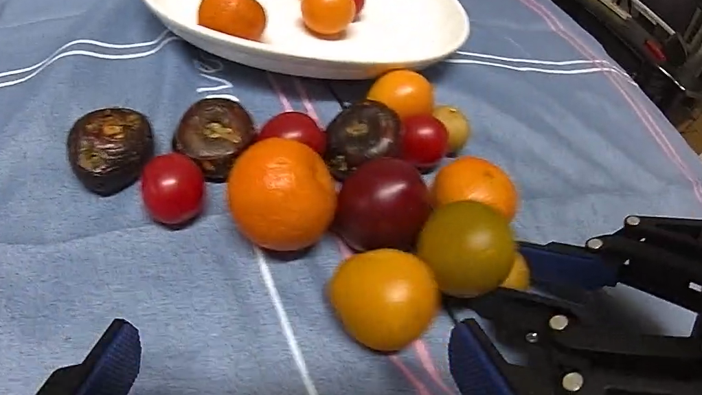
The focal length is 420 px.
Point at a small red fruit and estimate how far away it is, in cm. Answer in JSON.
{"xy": [290, 124], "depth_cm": 19.5}
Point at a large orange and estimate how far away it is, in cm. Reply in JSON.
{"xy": [282, 198], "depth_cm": 15.4}
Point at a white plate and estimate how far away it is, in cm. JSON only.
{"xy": [411, 22], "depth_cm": 31.9}
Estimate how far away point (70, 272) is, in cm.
15.9
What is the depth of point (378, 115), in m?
0.200
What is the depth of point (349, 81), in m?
0.260
